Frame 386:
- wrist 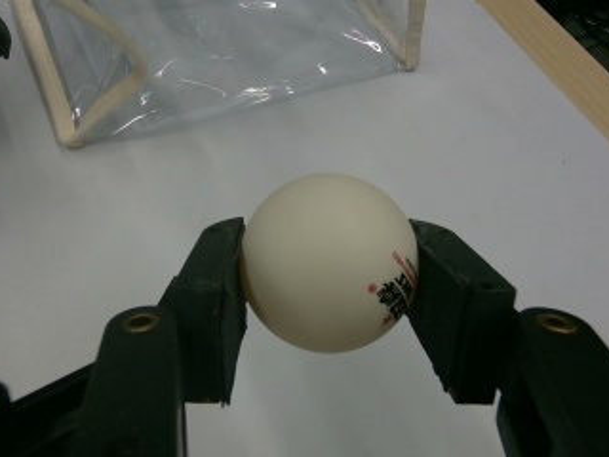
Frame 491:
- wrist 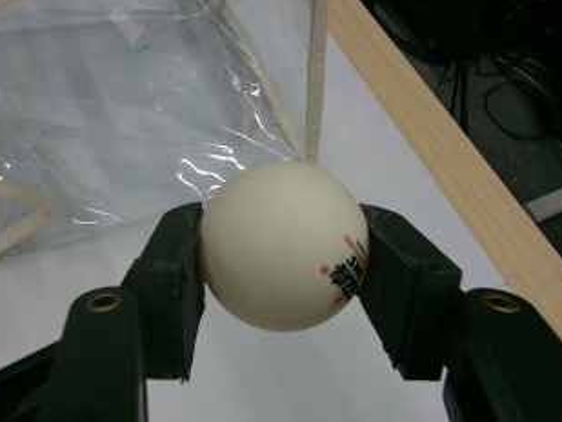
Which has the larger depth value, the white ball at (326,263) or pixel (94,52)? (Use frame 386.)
pixel (94,52)
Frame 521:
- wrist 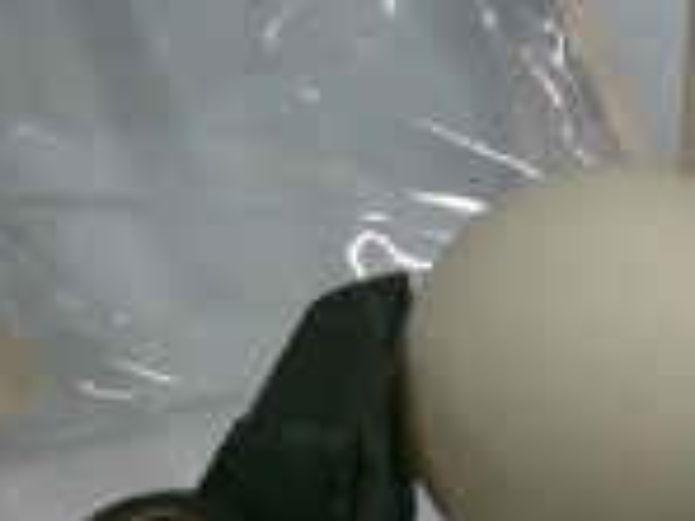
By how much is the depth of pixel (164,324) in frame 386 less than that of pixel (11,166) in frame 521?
10.1 inches
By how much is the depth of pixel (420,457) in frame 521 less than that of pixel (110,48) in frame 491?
9.8 inches
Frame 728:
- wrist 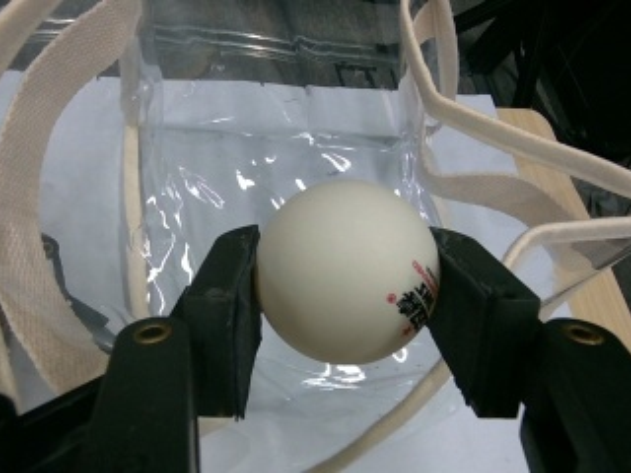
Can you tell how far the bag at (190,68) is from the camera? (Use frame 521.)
13.5 inches
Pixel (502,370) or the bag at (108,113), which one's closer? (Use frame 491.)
pixel (502,370)
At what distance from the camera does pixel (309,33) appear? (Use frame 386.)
12.3 inches
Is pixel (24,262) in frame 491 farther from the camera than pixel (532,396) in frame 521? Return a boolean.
true
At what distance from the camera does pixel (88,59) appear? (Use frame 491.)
12.8 inches
